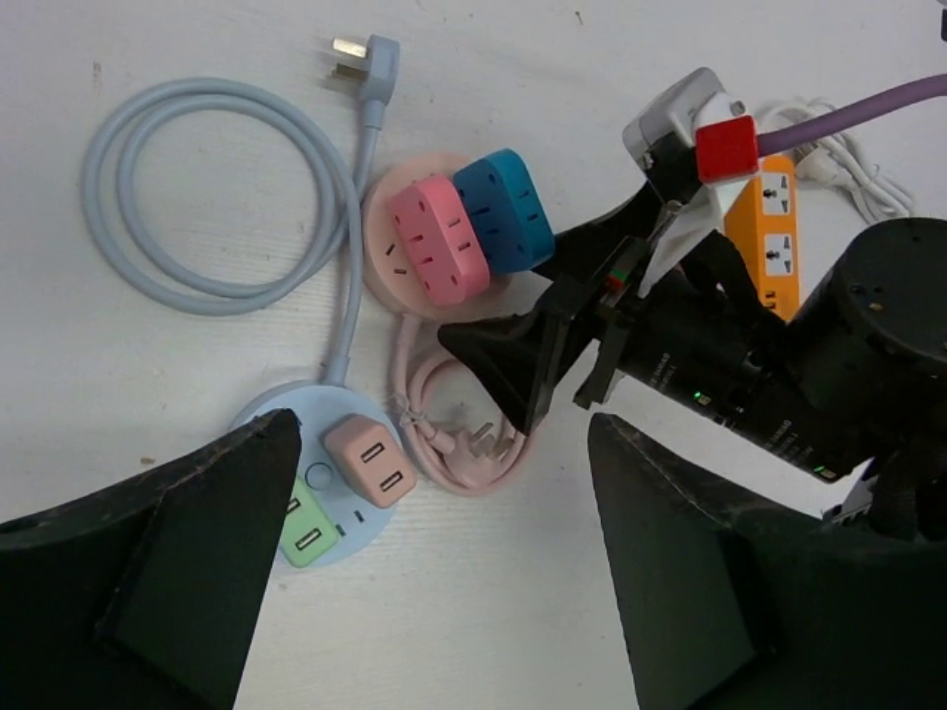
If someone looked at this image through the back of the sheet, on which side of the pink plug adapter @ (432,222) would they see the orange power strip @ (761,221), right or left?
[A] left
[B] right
[A] left
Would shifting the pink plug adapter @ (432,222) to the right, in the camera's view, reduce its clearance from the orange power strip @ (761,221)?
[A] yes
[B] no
[A] yes
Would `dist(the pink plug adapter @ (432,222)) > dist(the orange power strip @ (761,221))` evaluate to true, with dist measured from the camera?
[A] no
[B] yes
[A] no
